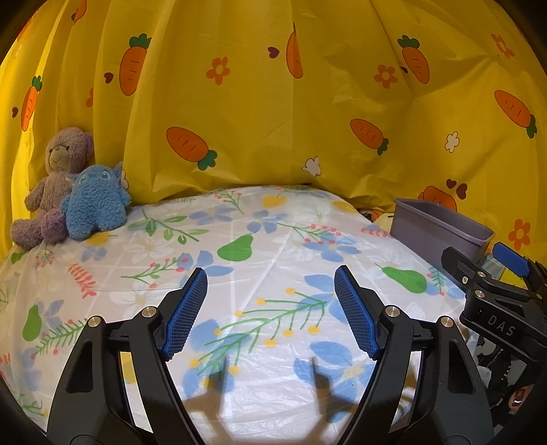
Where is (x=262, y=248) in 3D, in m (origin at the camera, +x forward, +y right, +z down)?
(0.356, -0.015, 0.052)

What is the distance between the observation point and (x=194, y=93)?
461mm

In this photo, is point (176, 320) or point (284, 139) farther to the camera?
point (284, 139)

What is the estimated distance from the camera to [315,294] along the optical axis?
0.848 ft

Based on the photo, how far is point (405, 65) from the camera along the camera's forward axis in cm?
42.1

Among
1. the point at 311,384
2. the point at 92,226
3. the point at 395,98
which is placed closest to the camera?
the point at 311,384

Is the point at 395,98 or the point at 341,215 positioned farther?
the point at 395,98

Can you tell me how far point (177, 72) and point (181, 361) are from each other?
0.608 meters

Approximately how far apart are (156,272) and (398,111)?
80.8 centimetres

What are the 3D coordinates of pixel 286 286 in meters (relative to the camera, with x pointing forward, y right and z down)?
(0.273, 0.021, 0.093)

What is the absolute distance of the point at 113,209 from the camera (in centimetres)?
37.9

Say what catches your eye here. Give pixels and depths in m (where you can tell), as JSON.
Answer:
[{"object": "blue plush toy", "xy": [92, 202], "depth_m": 0.345}, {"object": "bed", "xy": [259, 247], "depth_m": 0.361}, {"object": "purple teddy bear", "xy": [57, 178]}]

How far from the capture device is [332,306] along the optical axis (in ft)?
0.781

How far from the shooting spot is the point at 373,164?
64.3cm

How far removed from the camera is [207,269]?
0.987ft

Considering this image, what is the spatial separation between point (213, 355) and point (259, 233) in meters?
0.258

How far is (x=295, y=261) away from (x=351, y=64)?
0.603 metres

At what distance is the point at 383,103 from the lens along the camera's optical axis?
1.773 feet
